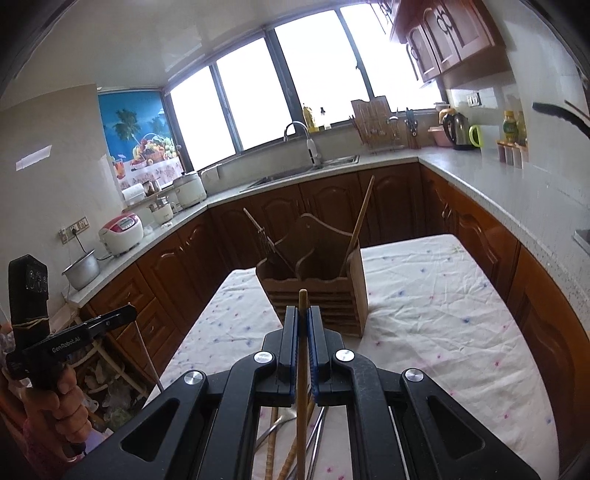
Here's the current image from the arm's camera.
Find the depth of the surface at (x=170, y=192). Tell me briefly.
=> The surface at (x=170, y=192) is at a depth of 1.75 m.
How far is it from the surface at (x=229, y=162) over to the surface at (x=198, y=314)? Use a full sentence.
=> As the crow flies, the surface at (x=229, y=162) to the surface at (x=198, y=314) is 1.36 m.
How far away from the viewer does the surface at (x=349, y=116) sit? Tell me briefly.
=> The depth of the surface at (x=349, y=116) is 1.46 m.
In three-dimensional space, how far apart are the surface at (x=170, y=192) and the surface at (x=258, y=326)? Use a full sentence.
=> The surface at (x=170, y=192) and the surface at (x=258, y=326) are 1.84 m apart.
Estimate the camera's range to the surface at (x=210, y=269). Use a full sentence.
=> The distance from the camera to the surface at (x=210, y=269) is 1.52 m.
For this image, determine the depth of the surface at (x=198, y=314). Use a full sentence.
=> As far as I can tell, the surface at (x=198, y=314) is 1.35 m from the camera.
What's the camera's distance to the surface at (x=258, y=326)? Use a full sentence.
=> The camera is separated from the surface at (x=258, y=326) by 0.42 m.
The surface at (x=229, y=162) — depth? Use a full sentence.
=> The distance from the camera to the surface at (x=229, y=162) is 1.92 m.
